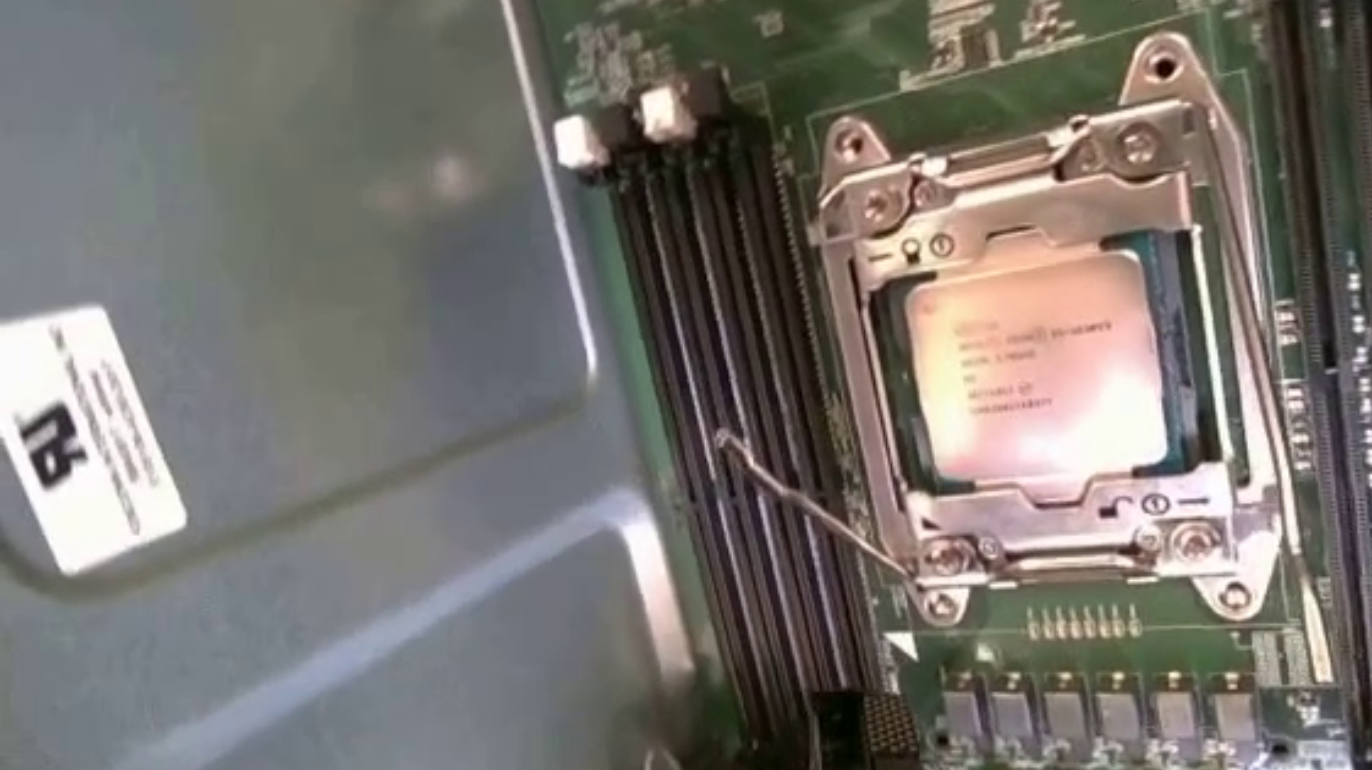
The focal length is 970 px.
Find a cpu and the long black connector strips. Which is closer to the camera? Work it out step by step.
Cpu: at (1025, 372), depth ≈ 17.1 cm
Long black connector strips: at (737, 394), depth ≈ 20.4 cm
Comparison: 17.1 < 20.4
Closer to the camera: cpu
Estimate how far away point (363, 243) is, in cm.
15.9
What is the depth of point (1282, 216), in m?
0.15
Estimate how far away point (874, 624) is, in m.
0.21
